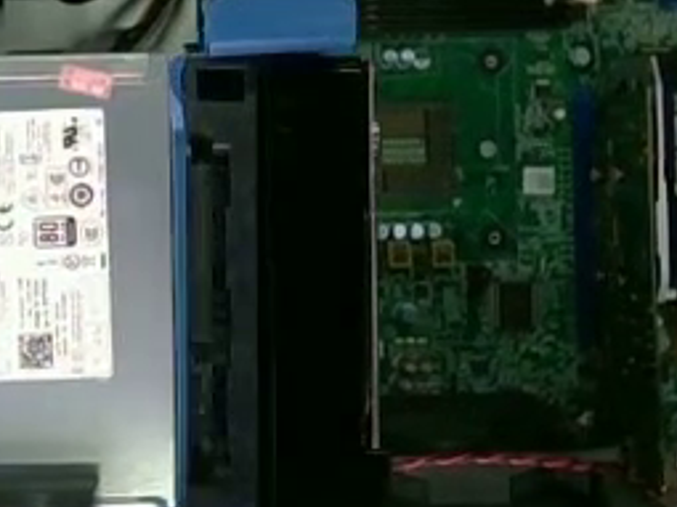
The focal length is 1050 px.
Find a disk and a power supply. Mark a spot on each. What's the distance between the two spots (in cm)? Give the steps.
Disk: pixel (280, 346), depth ≈ 13.0 cm
Power supply: pixel (27, 266), depth ≈ 30.3 cm
Gap in the image plane ≈ 6.2 cm
Depth gap = 30.3 - 13.0 = 17.3 cm
Straight-line distance = sqrt(gap in the image plane^2 + depth gap^2) = sqrt(6.2^2 + 17.3^2) = 18.4 cm
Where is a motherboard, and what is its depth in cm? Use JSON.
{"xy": [532, 216], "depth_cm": 44.4}
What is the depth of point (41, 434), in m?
0.302
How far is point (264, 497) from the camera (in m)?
0.129
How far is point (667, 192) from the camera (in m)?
0.376
